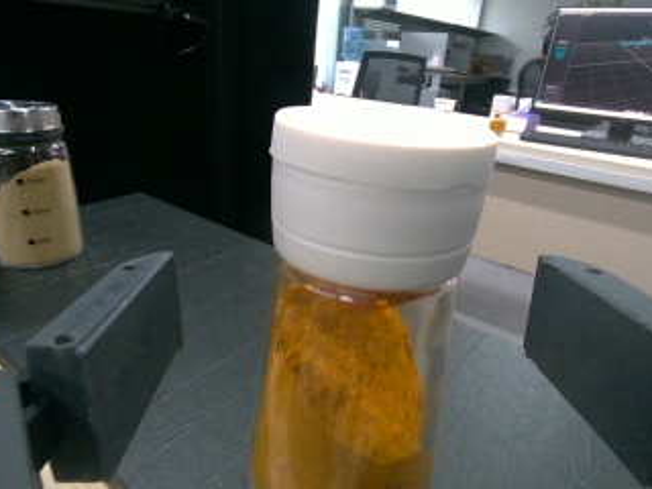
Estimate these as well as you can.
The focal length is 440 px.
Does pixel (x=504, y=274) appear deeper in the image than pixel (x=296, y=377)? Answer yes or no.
Yes
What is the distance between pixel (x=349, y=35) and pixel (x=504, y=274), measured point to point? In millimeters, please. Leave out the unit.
2203
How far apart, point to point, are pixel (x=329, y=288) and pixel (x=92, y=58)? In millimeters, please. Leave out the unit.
1296
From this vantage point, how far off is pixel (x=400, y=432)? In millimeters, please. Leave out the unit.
129
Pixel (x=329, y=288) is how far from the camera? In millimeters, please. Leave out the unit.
115
